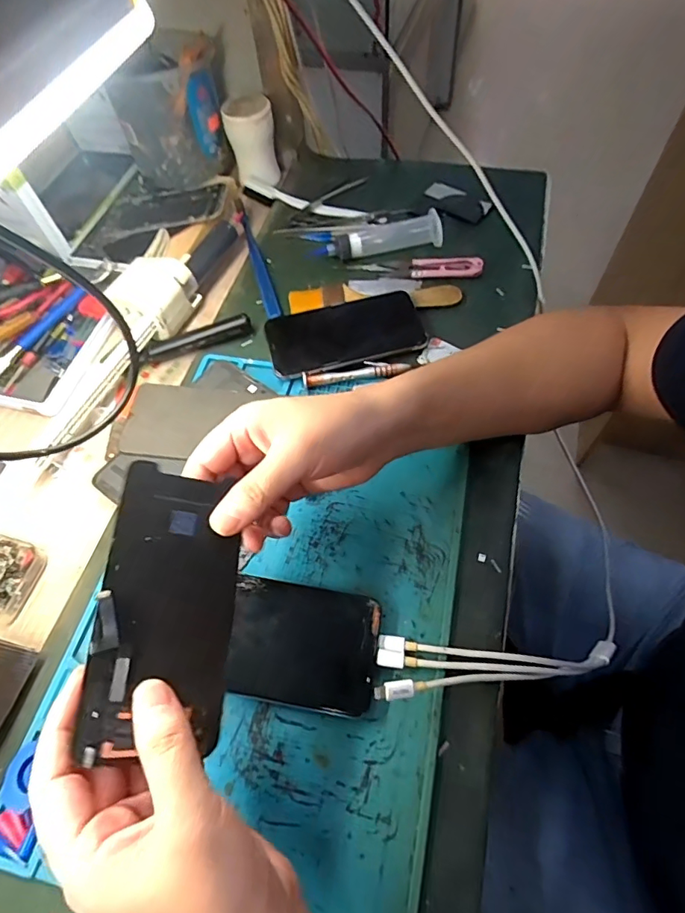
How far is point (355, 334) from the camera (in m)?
0.444
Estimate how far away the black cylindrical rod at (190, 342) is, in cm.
45.7
